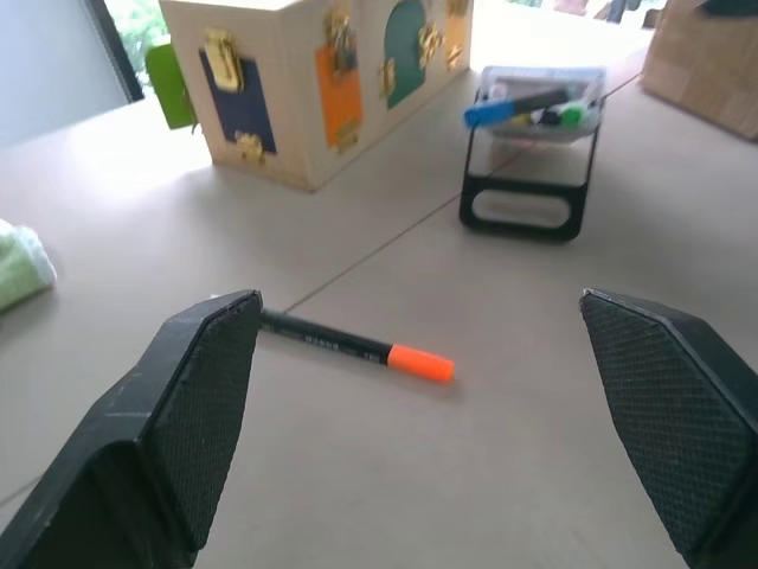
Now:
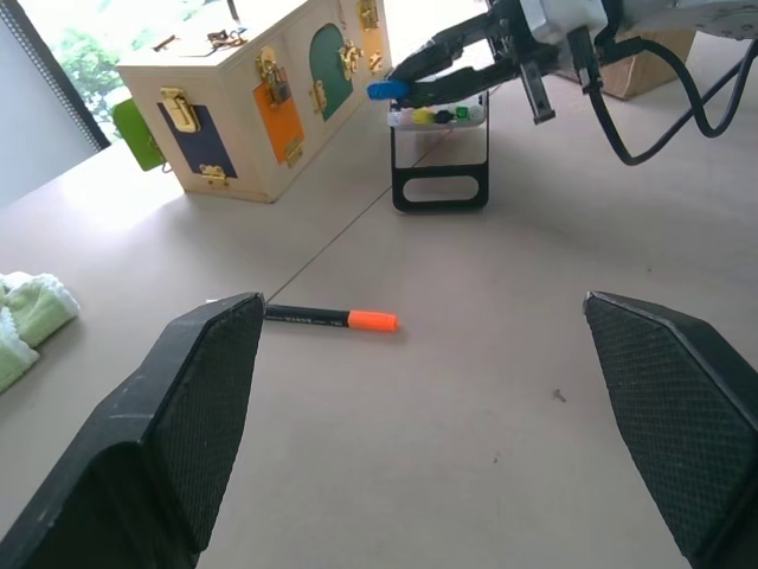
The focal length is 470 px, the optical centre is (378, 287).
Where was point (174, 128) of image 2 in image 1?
[213, 83]
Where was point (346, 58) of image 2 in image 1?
[425, 42]
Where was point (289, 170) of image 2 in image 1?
[339, 156]
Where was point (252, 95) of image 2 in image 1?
[313, 56]
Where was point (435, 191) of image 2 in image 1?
[511, 210]
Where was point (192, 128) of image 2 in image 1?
[234, 85]
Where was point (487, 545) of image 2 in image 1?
out of view
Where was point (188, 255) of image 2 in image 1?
[202, 235]
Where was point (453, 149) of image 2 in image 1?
[536, 166]
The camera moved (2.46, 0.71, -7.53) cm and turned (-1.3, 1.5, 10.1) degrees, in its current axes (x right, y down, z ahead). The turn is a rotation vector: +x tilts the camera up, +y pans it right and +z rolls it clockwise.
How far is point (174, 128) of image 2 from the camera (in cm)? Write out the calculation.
In image 1: (213, 83)
Lens distortion: small
Without the rotation = (213, 83) rotated by (1.3, -1.5, -10.1) degrees = (162, 102)
Shift in y = 102 - 128 = -26 px
Pixels from centre = 102 - 287 = -185 px
Depth = (focal length × move down - pixels from centre × move ahead) / shift = (470 × 0.71 - (-185) × (-7.53)) / (-26) = (333.7 - 1393.05) / (-26) = -1059.35 / (-26) = 40.7 cm
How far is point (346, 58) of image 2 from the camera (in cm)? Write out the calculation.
In image 1: (425, 42)
Lens distortion: small
Without the rotation = (425, 42) rotated by (1.3, -1.5, -10.1) degrees = (368, 25)
Shift in y = 25 - 58 = -33 px
Pixels from centre = 25 - 287 = -262 px
Depth = (focal length × move down - pixels from centre × move ahead) / shift = (470 × 0.71 - (-262) × (-7.53)) / (-33) = (333.7 - 1972.86) / (-33) = -1639.16 / (-33) = 49.7 cm
